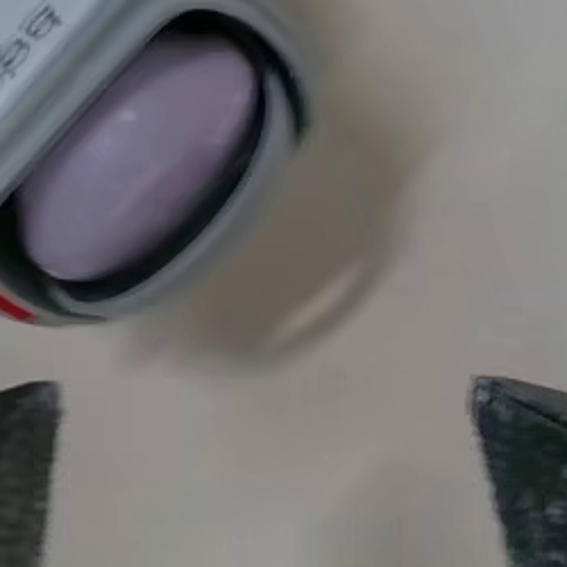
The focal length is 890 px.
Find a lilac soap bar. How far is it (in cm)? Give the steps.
Location: (139, 164)
Endpoints: (45, 270), (249, 48)
Apparent size = sqrt((249 - 45)^2 + (270 - 48)^2) = 301 px
Actual size ≈ 4.7 cm
Distance from the camera = focal length * actual size / apparent size = 890 * 4.7 / 301 = 13.9 cm
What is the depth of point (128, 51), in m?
0.132
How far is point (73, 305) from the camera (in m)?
0.146
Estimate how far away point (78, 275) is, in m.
0.144
